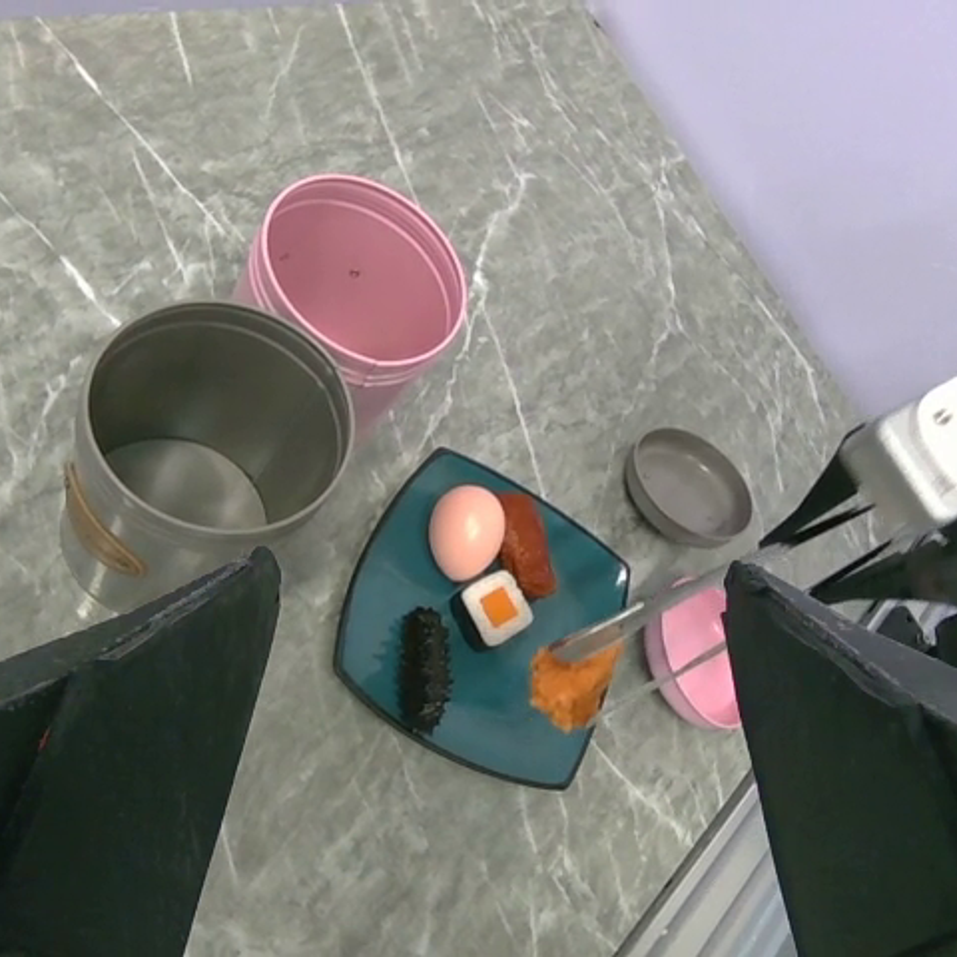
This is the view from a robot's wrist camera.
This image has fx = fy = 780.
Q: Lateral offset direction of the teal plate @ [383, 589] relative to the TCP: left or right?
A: Left!
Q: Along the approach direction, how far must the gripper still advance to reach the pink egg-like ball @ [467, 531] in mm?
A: 201 millimetres from the fingertips.
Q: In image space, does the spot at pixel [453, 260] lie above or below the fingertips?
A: The spot at pixel [453, 260] appears above the fingertips in the picture.
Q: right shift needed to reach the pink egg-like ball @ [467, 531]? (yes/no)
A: no
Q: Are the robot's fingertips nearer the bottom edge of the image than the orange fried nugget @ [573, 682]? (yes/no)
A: No.
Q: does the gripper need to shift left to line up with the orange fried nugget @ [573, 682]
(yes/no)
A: no
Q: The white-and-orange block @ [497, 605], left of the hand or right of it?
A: Looks like left.
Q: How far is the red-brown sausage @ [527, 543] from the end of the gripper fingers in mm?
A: 370 millimetres in a straight line.
